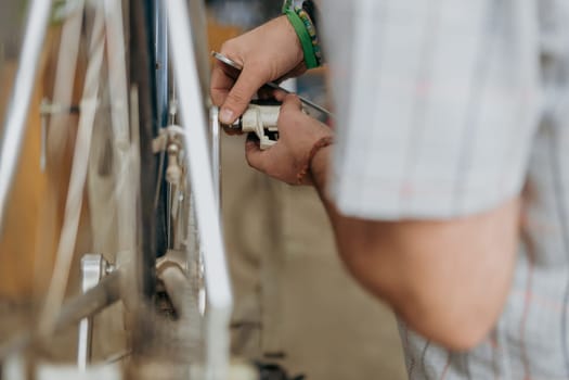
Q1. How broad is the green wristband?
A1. 1.1 cm

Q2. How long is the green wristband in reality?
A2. 6.5 cm

